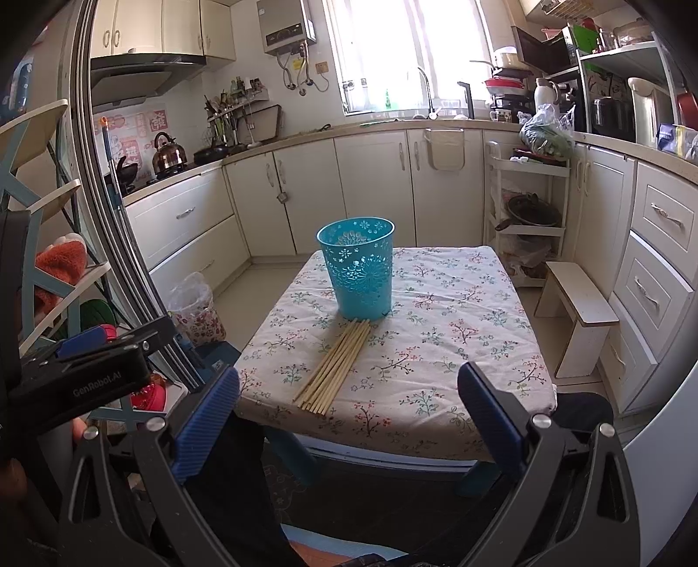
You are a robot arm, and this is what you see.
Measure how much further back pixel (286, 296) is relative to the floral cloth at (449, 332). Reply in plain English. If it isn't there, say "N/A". With the floral cloth at (449, 332) set to zero depth, pixel (286, 296) sits at 6.5 inches.
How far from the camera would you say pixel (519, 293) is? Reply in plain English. The distance between the lens and pixel (519, 293) is 43.3 inches.
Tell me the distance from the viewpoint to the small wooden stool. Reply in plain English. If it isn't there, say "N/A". The small wooden stool lies at roughly 23.6 inches from the camera.
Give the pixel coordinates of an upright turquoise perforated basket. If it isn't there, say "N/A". (359, 267)
